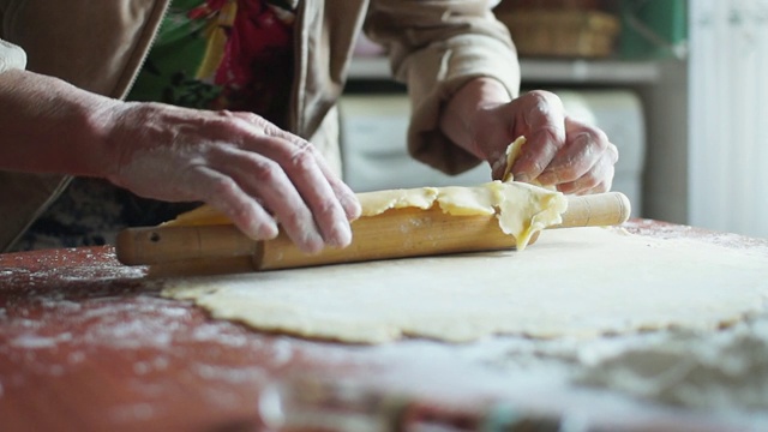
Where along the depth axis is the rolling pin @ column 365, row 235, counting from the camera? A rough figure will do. 99 cm
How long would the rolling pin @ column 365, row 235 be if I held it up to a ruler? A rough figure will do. 36 cm
